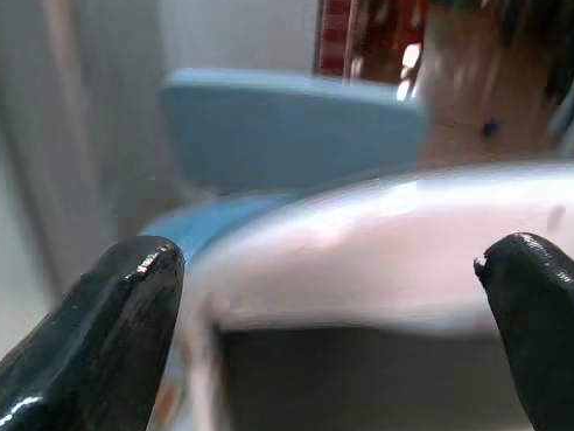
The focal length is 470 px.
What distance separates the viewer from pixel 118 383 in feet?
0.22

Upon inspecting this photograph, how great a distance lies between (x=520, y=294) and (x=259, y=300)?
19.6 centimetres

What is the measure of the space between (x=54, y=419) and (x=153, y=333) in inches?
1.05

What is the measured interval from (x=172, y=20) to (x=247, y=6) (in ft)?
0.53

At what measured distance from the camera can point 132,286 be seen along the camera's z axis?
7.5cm

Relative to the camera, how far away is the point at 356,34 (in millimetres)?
1039

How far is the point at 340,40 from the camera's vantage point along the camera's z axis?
3.080 ft

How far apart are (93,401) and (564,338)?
71 millimetres

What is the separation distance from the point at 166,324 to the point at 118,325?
0.02 meters

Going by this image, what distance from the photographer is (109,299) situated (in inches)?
2.75

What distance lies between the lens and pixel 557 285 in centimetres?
7.6

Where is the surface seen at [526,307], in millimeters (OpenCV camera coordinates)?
(45, 17, 84)

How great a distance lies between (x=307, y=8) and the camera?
0.93 m

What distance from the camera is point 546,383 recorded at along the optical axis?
0.252 feet

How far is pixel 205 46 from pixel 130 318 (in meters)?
0.99

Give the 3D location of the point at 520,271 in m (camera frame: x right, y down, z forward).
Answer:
(0.045, 0.011, 0.087)

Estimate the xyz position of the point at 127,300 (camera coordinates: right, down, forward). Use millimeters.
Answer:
(-25, 13, 72)

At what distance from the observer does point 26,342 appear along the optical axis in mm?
65
